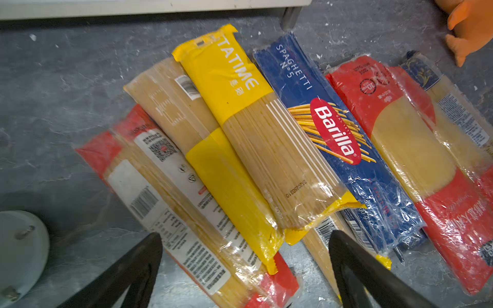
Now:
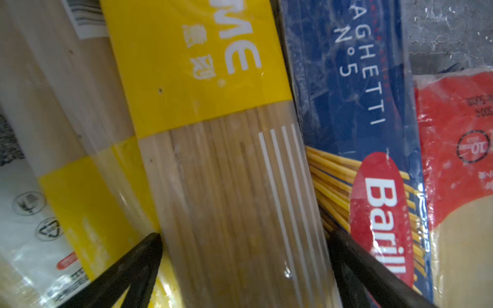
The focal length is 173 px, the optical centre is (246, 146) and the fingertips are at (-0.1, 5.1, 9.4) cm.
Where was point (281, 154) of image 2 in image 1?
[276, 109]
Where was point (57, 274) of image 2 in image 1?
[199, 196]
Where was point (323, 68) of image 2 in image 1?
[281, 77]
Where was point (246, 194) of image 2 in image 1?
[267, 126]
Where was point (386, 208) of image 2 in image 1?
[328, 118]
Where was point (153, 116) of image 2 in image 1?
[227, 112]
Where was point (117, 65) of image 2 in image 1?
[206, 105]
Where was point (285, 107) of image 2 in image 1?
[272, 94]
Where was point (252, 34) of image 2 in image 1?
[252, 75]
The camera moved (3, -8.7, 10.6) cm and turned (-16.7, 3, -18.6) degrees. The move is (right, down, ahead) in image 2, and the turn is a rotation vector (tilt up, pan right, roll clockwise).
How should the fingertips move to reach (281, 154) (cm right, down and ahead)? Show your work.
Match in image 1: (276, 109)
Lens distortion: small
Without the rotation = (276, 109) rotated by (16.7, -3, 18.6) degrees = (289, 64)
Shift in y = 64 - 154 = -90 px
Pixels from centre = 64 - 146 = -82 px
Depth = (focal length * move down - pixels from centre * move ahead) / shift = (173 * (-8.7) - (-82) * 10.6) / (-90) = (-1505.1 - (-869.2)) / (-90) = -635.9 / (-90) = 7.1 cm
Right of the camera = (x - centre x) * depth / focal length = (281 - 246) * 7.1 / 173 = 1.4 cm
Down from the camera = (y - centre y) * depth / focal length = (154 - 146) * 7.1 / 173 = 0.3 cm
Offset = (right, down, depth) - fingertips = (1.4, 0.3, 7.1) - (-0.1, 5.1, 9.4) = (1.5, -4.8, -2.3) cm
Between the fingers? no
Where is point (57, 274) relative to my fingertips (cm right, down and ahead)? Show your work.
Match in image 1: (199, 196)
Lens distortion: small
Without the rotation = (199, 196) rotated by (16.7, -3, 18.6) degrees = (185, 127)
Shift in y = 127 - 274 = -147 px
Pixels from centre = 127 - 146 = -19 px
Depth = (focal length * move down - pixels from centre * move ahead) / shift = (173 * (-8.7) - (-19) * 10.6) / (-147) = (-1505.1 - (-201.4)) / (-147) = -1303.7 / (-147) = 8.9 cm
Right of the camera: about -9.7 cm
Down from the camera: about 6.2 cm
Offset = (right, down, depth) - fingertips = (-9.7, 6.2, 8.9) - (-0.1, 5.1, 9.4) = (-9.6, 1.1, -0.5) cm
Between the fingers? no
